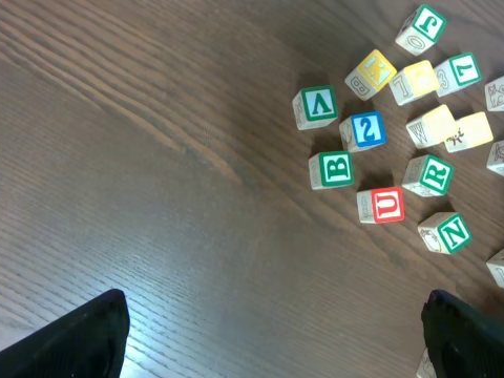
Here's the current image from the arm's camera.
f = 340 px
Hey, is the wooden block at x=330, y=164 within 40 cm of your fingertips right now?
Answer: yep
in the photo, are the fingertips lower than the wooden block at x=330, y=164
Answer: yep
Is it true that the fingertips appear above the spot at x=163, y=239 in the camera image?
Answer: nope
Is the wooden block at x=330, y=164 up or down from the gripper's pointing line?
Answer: down
